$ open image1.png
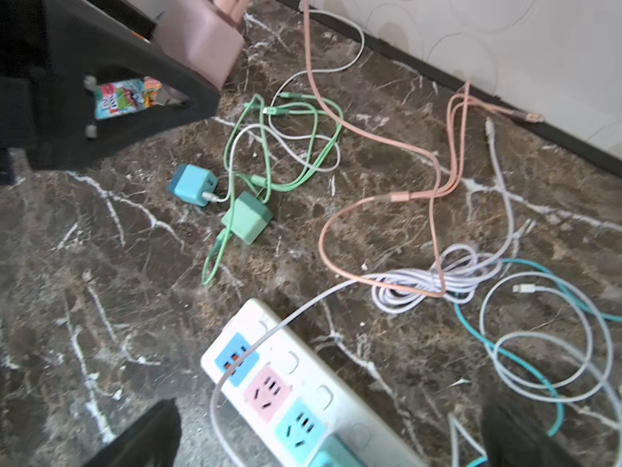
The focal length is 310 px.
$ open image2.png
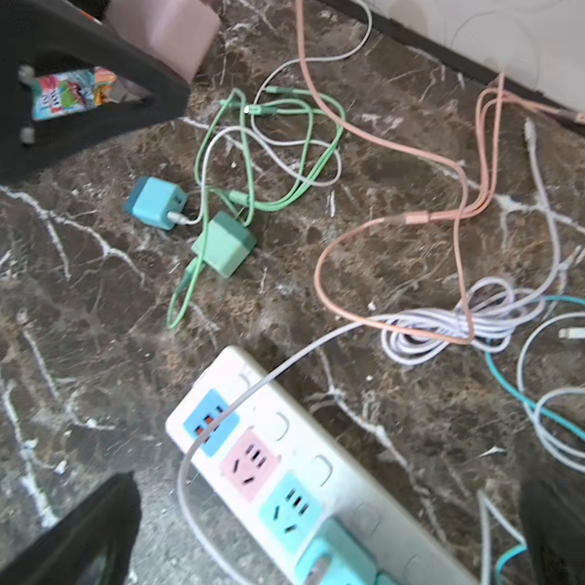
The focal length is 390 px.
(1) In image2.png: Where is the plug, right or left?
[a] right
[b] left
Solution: b
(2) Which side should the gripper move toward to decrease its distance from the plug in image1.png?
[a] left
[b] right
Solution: a
